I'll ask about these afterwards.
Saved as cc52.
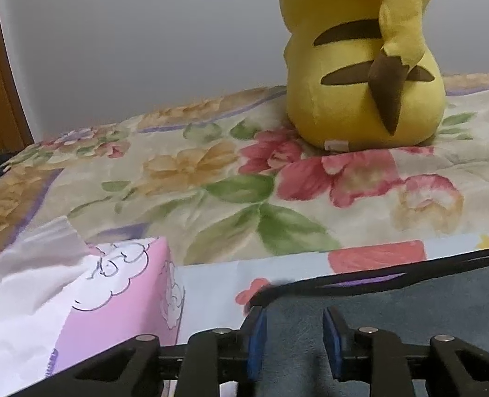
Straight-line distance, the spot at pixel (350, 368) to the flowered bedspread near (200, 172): 40.3 cm.
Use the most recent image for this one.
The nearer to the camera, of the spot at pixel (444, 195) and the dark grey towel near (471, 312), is the dark grey towel near (471, 312).
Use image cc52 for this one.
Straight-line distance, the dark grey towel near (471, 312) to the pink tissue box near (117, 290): 21.2 cm.
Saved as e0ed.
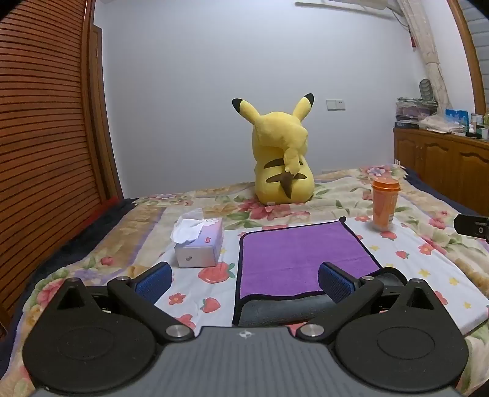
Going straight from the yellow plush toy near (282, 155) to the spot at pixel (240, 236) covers 36.7 cm.
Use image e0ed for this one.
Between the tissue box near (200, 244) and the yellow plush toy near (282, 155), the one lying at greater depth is the yellow plush toy.
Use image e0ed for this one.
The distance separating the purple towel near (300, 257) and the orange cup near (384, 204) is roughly 26.8 cm.
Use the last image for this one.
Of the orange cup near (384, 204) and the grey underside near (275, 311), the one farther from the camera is the orange cup.
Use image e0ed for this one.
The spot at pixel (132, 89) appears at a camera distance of 157.8 cm.
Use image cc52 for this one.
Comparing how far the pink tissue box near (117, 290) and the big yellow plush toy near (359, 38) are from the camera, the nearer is the pink tissue box.
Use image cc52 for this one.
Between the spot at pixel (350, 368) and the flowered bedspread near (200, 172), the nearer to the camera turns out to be the spot at pixel (350, 368).
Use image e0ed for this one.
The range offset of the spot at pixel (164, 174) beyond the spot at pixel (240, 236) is 124.4 cm.
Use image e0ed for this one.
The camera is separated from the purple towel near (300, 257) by 48.8 cm.
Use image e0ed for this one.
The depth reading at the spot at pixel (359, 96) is 161.9 cm.
